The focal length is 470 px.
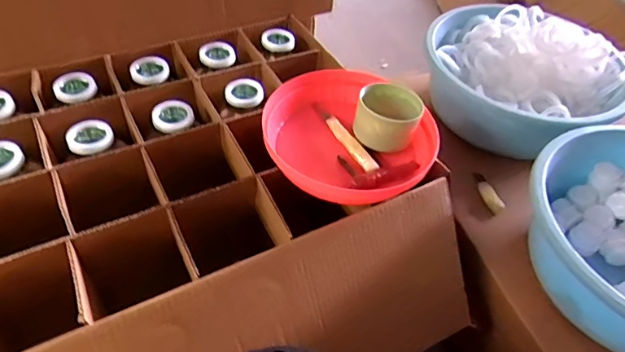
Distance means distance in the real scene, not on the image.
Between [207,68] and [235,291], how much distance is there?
1.430 feet

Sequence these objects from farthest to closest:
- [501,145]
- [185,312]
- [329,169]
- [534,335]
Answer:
1. [501,145]
2. [534,335]
3. [329,169]
4. [185,312]

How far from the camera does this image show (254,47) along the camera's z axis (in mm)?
849

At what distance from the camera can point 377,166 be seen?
2.083 ft

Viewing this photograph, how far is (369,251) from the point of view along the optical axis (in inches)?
24.63

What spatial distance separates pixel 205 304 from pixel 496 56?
893 millimetres

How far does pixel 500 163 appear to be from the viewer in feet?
3.131

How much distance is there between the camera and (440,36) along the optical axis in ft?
3.546

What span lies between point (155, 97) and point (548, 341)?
27.65 inches

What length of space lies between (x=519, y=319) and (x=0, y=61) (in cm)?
89.7

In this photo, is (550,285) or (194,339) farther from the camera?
(550,285)

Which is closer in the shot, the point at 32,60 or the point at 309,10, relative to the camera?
the point at 32,60

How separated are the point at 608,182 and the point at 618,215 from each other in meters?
0.072

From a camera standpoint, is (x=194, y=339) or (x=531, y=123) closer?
(x=194, y=339)

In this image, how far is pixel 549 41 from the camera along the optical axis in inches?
45.85

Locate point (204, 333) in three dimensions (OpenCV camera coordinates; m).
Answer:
(-0.118, 0.173, 0.515)

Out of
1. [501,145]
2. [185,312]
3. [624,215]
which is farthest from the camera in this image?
[501,145]

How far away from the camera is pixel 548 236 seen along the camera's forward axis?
62.3 cm

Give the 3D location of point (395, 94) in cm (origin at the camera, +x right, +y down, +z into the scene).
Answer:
(12.0, -11.9, 68.3)

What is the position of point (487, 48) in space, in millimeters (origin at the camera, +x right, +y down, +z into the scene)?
(402, -293, 1081)

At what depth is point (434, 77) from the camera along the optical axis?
0.956 meters

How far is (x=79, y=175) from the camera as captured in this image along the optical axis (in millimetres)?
618

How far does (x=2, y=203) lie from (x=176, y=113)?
0.826ft
